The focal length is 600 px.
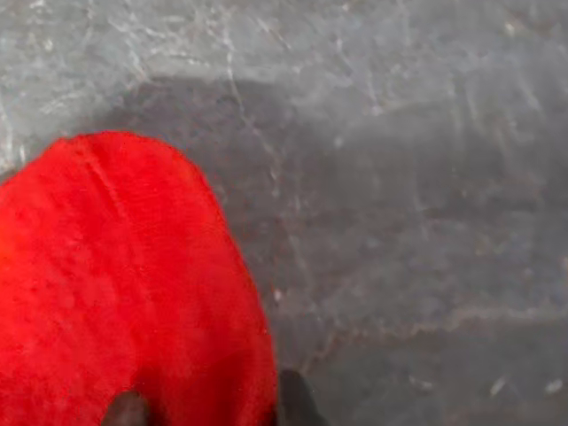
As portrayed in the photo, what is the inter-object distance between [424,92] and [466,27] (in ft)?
0.04

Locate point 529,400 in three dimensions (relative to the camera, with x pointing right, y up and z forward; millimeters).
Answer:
(36, -25, 104)

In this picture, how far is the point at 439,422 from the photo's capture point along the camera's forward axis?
0.10 m

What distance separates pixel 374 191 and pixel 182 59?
0.04m

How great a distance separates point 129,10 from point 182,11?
11 mm

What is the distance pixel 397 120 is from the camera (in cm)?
10.4

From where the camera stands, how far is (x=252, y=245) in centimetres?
10.8

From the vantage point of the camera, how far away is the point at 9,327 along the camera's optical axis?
105 millimetres

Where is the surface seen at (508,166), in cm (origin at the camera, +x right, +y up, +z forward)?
(3.5, 0.8, 10.2)

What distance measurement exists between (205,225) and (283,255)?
0.048 feet

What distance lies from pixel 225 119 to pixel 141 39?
0.02 m

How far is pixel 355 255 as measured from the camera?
0.11 metres

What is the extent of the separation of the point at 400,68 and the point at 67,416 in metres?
0.08

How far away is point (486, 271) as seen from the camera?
0.10 meters

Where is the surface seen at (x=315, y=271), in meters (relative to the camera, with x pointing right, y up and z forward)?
(0.005, -0.008, 0.106)

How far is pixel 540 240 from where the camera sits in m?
0.10

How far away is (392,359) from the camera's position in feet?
0.35

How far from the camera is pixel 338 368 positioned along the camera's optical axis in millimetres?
107
